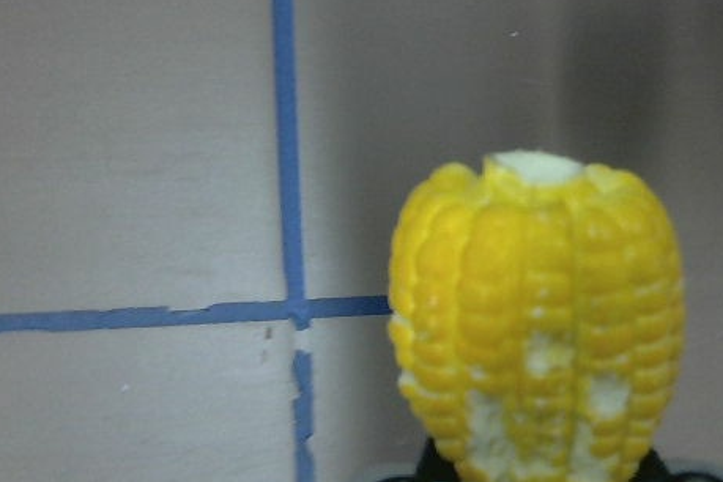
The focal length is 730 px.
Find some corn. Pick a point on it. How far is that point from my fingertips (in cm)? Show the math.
Where the fingertips would meet: at (525, 431), depth ≈ 16.0 cm
Corn: at (536, 292), depth ≈ 10.0 cm
Forward = object depth - fingertip depth = 10.0 - 16.0 = -6.0 cm
Right of the fingertips ≈ -0.3 cm
Down from the fingertips ≈ -4.1 cm
Distance = sqrt(forward^2 + right^2 + down^2) = sqrt((-6.0)^2 + (-0.3)^2 + (-4.1)^2) = 7.3 cm
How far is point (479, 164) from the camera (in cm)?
35.5
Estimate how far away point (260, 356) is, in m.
0.36
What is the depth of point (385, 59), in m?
0.35
